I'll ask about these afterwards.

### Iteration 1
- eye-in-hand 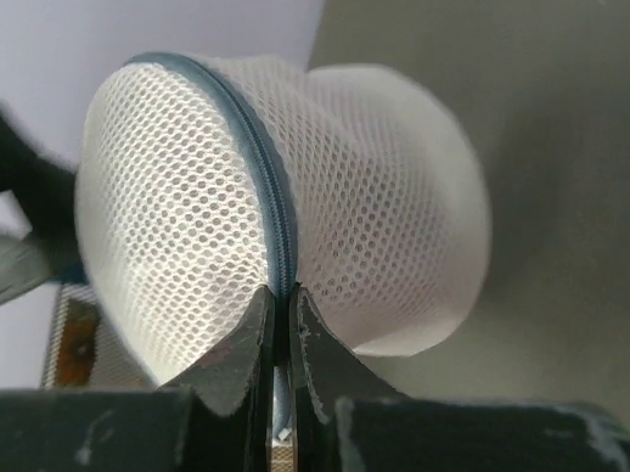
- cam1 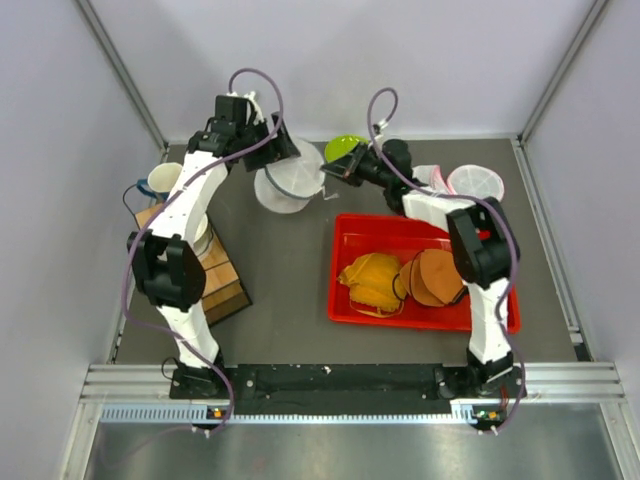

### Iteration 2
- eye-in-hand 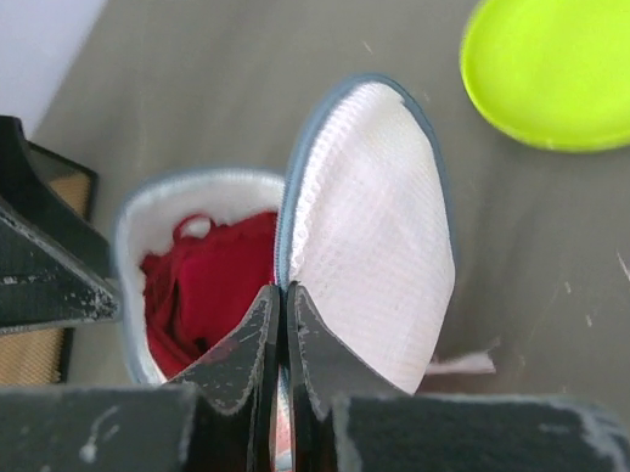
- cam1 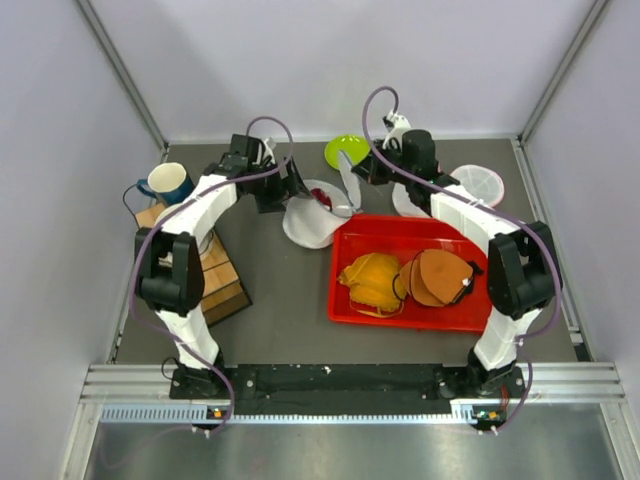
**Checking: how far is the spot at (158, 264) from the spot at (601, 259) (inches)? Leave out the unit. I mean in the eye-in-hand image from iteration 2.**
10.4

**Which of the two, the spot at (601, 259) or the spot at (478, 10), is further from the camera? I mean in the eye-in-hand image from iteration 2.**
spot at (478, 10)

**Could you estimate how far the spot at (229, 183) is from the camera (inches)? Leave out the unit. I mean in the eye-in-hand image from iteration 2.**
11.7

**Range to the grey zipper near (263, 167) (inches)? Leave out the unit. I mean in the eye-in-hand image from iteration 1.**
5.4

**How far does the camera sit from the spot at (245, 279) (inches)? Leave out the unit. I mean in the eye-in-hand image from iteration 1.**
6.0

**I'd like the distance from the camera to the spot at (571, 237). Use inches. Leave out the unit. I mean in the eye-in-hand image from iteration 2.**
11.4

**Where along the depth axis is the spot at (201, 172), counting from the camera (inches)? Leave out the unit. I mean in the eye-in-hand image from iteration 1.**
6.2

